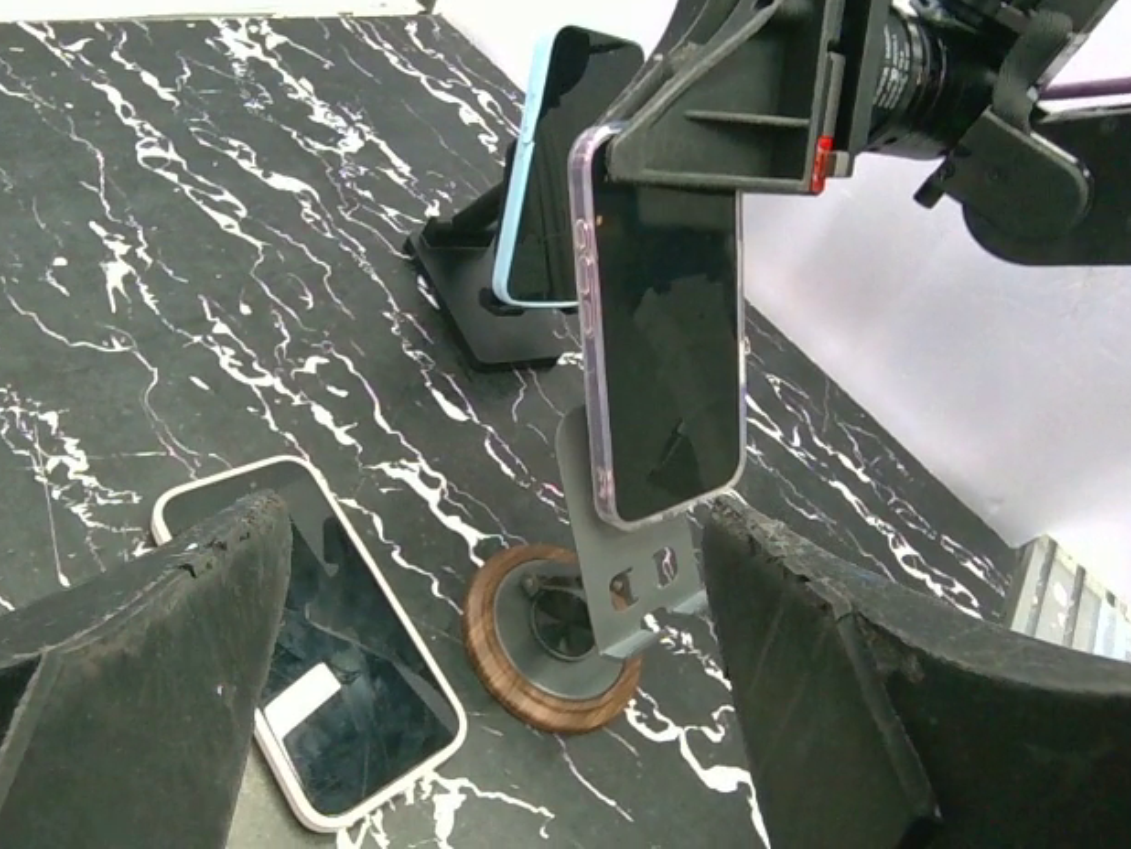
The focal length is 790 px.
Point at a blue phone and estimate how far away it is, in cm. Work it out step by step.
Position in the image: (588, 63)
Edges: (518, 307), (595, 32)
Apparent size = sqrt((595 - 518)^2 + (307 - 32)^2) = 286 px
Real size: about 14.8 cm
Depth = focal length * real size / apparent size = 790 * 14.8 / 286 = 40.9 cm
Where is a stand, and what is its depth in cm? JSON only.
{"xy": [513, 337], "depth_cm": 49.9}
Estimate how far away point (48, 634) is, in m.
0.081
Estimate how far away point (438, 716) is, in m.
0.322
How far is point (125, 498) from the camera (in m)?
0.332
